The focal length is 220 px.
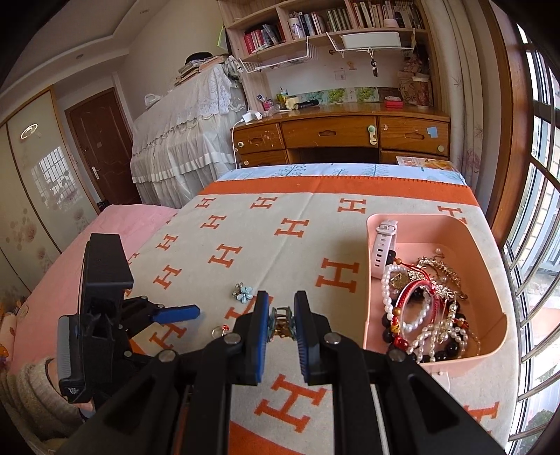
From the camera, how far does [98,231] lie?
106.5 centimetres

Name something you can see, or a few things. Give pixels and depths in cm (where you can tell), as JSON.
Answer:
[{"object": "wooden desk", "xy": [335, 137], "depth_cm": 90.2}, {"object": "pink box", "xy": [490, 304]}, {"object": "white watch", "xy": [383, 245], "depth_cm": 18.7}]

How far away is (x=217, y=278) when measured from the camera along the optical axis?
28.3 cm

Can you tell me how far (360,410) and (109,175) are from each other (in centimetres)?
357.4

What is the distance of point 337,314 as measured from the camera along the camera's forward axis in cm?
20.0

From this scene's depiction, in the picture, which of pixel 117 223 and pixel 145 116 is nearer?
pixel 117 223

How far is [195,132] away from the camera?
3.907 feet

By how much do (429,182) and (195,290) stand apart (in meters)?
0.46

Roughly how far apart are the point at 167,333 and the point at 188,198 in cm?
153.8

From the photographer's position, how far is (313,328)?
0.09 metres

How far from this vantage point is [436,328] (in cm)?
13.4

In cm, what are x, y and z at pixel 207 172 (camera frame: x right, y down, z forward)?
(-49.4, -46.5, 132.5)

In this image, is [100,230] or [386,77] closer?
[386,77]

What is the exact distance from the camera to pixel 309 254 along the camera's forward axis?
27.7 cm

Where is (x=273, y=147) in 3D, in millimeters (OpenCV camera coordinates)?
(-42, -518, 1099)

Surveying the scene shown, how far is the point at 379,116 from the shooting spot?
73.1 cm

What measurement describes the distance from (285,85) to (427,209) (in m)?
1.47

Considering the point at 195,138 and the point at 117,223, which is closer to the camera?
the point at 117,223
